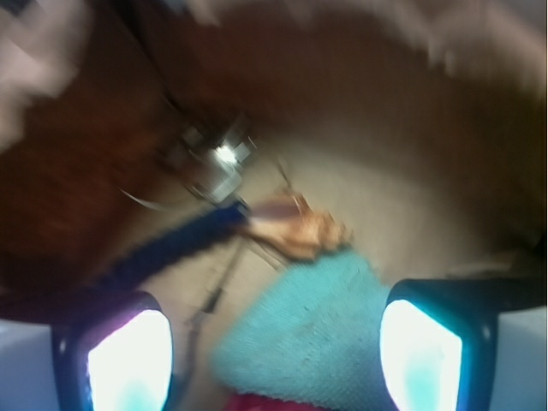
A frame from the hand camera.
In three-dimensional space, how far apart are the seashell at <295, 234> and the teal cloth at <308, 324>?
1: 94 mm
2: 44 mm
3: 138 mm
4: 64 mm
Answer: 2
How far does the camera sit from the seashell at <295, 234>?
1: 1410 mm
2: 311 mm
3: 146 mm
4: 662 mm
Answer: 3
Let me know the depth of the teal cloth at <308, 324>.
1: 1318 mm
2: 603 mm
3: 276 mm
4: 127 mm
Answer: 4
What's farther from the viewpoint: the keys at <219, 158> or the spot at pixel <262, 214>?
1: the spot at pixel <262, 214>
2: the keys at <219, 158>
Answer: 2
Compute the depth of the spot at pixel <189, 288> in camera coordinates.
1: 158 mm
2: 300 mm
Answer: 1
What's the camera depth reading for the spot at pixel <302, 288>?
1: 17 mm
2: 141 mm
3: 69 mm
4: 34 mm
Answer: 2
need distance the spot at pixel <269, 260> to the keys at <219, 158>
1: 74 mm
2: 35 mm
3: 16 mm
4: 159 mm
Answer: 1
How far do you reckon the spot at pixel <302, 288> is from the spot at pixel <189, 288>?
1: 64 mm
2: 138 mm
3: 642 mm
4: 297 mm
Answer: 1
